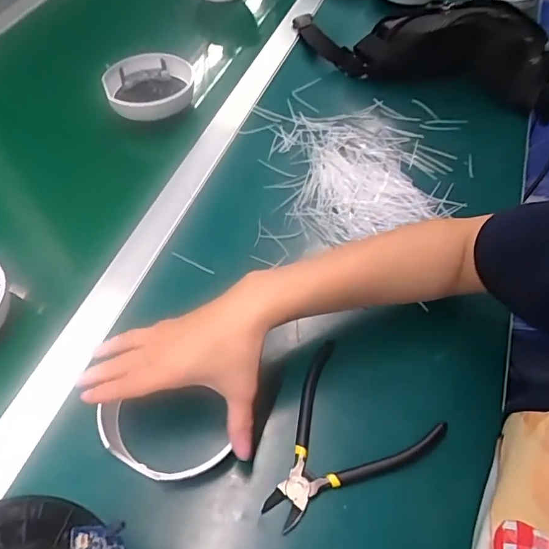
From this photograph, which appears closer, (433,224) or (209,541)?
(209,541)

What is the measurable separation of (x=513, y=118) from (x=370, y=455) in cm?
49.8

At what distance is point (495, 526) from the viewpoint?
271 millimetres

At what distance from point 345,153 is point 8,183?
667 mm

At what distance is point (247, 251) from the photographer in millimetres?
495

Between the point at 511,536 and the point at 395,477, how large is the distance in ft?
0.36

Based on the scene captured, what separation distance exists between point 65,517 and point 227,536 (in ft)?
0.42

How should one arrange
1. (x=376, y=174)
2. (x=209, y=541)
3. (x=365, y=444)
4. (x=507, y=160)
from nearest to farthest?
(x=209, y=541) → (x=365, y=444) → (x=376, y=174) → (x=507, y=160)

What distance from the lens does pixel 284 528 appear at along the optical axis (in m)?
0.34

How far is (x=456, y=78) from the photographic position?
0.65 m

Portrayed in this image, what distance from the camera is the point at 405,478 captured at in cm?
36.3

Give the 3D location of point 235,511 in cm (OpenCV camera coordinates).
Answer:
(-2.9, 17.7, 35.0)

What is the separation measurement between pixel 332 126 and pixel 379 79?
122 mm

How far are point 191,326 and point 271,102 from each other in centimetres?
39.9

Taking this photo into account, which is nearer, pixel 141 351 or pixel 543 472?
pixel 543 472

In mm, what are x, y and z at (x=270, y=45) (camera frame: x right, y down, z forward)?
(-6, -347, 727)

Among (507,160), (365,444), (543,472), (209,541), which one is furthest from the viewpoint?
(507,160)

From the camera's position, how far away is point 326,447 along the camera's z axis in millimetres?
376

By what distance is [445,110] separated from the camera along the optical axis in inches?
24.73

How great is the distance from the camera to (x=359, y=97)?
2.136 feet

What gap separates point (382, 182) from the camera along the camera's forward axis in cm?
54.4

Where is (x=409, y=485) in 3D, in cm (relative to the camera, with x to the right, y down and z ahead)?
(10.4, 16.2, 36.1)

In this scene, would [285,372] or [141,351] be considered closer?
[141,351]
